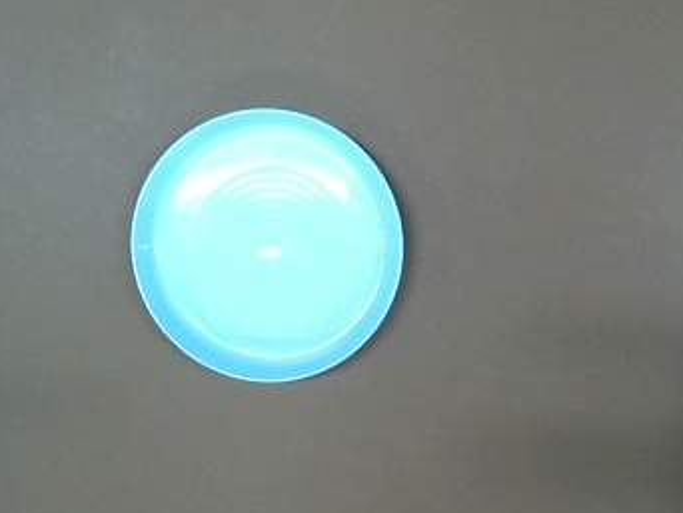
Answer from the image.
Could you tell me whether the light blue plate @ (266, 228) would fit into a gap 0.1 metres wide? No.
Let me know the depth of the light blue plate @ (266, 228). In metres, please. Approx. 0.537 metres.
